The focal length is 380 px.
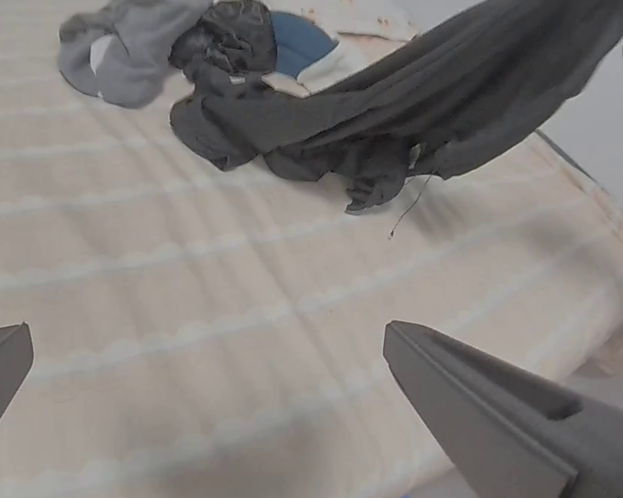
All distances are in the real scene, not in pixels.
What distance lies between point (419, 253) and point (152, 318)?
0.283 metres

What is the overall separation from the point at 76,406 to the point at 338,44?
570mm

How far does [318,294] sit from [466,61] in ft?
0.751

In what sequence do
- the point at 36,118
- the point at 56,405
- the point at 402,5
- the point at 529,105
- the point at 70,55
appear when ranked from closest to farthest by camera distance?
1. the point at 56,405
2. the point at 529,105
3. the point at 36,118
4. the point at 70,55
5. the point at 402,5

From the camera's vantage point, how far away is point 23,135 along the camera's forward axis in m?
0.319

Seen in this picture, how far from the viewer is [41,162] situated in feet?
1.022

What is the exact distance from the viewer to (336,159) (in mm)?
419

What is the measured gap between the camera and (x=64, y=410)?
21.4 centimetres

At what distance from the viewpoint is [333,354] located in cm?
32.1

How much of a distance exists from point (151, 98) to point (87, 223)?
0.229 m

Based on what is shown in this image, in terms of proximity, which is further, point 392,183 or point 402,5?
point 402,5

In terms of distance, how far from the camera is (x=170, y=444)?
0.234 metres

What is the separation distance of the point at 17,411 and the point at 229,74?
1.697 feet

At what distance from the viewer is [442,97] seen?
0.323 m

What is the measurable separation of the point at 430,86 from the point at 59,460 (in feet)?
1.240

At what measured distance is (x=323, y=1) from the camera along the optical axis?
0.784m

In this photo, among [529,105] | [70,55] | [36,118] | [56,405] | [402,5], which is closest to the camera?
[56,405]

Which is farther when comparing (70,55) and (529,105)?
(70,55)

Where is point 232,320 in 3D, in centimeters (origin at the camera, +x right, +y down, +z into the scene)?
(-6.0, 5.7, 30.4)

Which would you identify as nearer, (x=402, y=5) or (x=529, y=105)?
(x=529, y=105)

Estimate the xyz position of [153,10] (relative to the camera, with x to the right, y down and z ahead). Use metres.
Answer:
(-0.199, -0.310, 0.409)

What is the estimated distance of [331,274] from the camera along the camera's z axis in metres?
0.371

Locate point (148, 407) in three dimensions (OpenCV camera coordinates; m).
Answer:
(-0.101, 0.110, 0.240)
